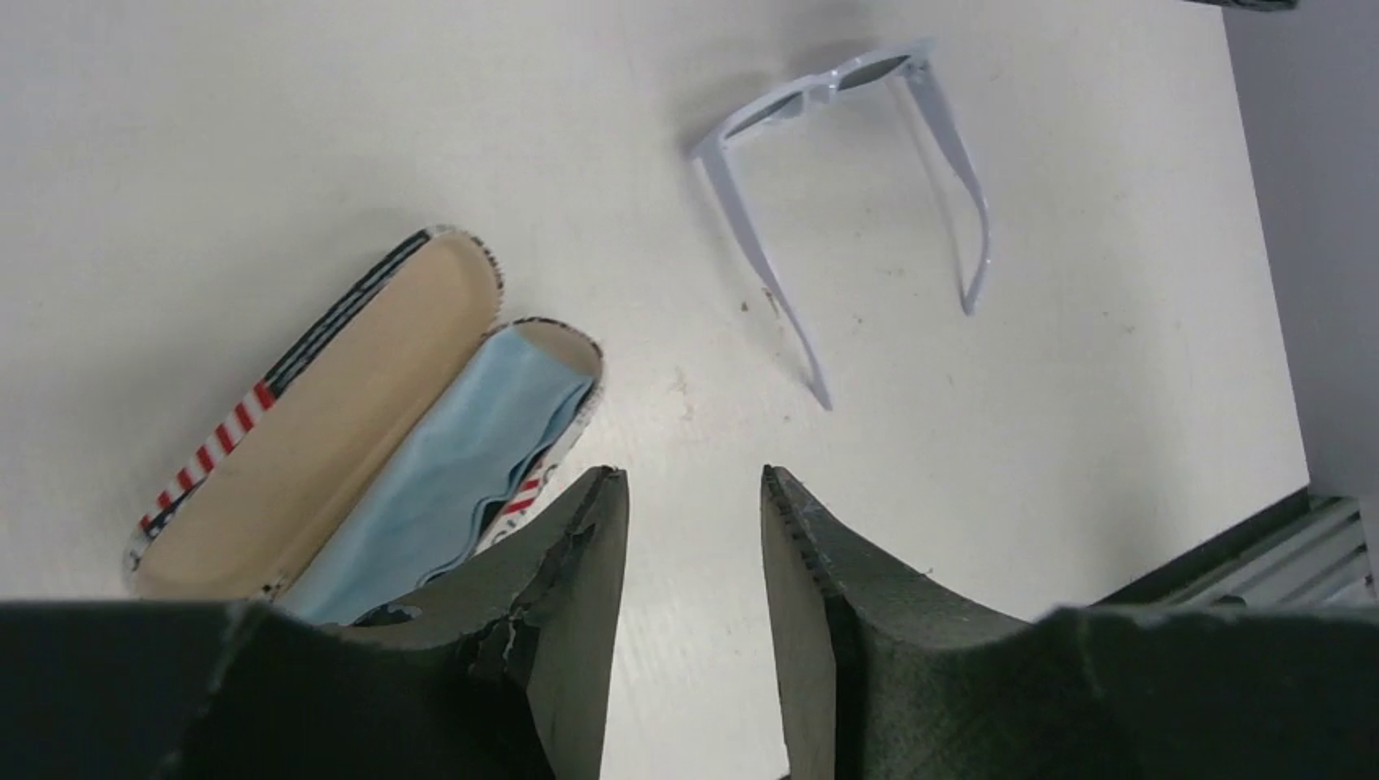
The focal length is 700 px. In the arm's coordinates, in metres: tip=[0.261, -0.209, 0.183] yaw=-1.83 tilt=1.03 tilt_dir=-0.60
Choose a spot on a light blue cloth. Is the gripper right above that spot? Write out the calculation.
Light blue cloth: pixel (504, 410)
Going straight down, the gripper lands at: (516, 474)
Error right in the image ≈ -0.010 m
Error up in the image ≈ 0.025 m
Image right, in the arm's axes = (cos(yaw), sin(yaw)) = (cos(-1.83), sin(-1.83)) = (-0.256, -0.967)
Image up, in the arm's axes = (-sin(yaw), cos(yaw)) = (0.967, -0.256)
Move = error right · image right + error up · image up = -0.010 · (-0.256, -0.967) + 0.025 · (0.967, -0.256) = (0.027, 0.003) m
New position = tip + move = (0.261, -0.209) + (0.027, 0.003) = (0.288, -0.206) m
Length of the move = √(0.027² + 0.003²) = 0.027 m
Lined up (within 0.02 m)? 0.027 ≥ 0.02, so no
